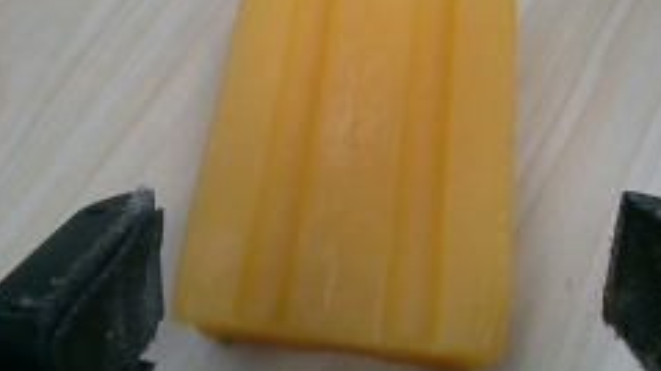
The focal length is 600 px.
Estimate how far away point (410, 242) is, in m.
0.13
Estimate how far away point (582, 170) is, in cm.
16.4
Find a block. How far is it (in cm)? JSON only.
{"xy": [355, 148], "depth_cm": 13.8}
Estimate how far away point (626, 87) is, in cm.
17.2
